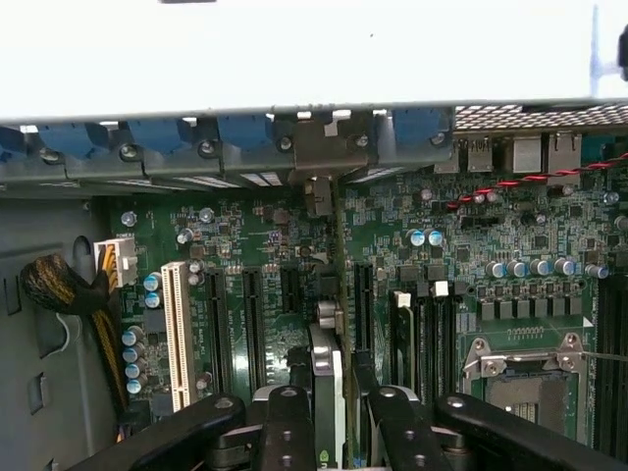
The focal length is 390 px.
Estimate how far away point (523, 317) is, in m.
0.218
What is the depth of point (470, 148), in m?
0.199
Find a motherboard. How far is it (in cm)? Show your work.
Pixel: (472, 296)
Edges: (121, 299), (598, 307)
Apparent span = √((598 − 121)² + (307 − 299)²) = 477 px
Real span ≈ 27.5 cm
Depth = focal length × real span ÷ apparent span = 390 × 27.5 ÷ 477 = 22.5 cm
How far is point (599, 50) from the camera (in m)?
0.063
